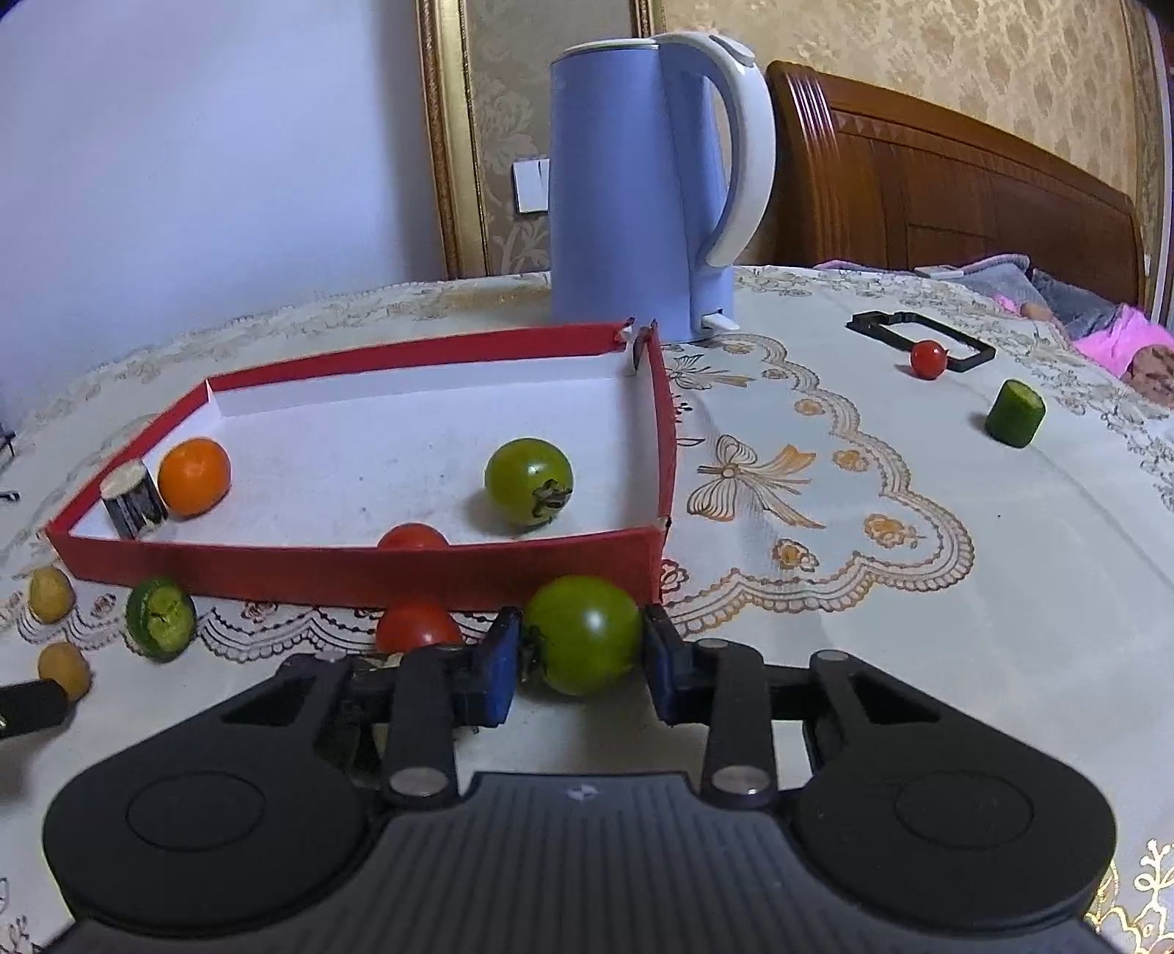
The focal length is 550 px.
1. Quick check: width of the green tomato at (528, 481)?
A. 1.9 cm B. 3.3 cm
B
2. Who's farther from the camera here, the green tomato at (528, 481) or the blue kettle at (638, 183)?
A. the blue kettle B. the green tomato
A
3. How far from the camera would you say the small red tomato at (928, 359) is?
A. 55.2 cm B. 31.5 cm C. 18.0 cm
B
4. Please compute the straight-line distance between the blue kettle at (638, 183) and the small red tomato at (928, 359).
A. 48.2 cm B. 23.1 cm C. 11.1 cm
B
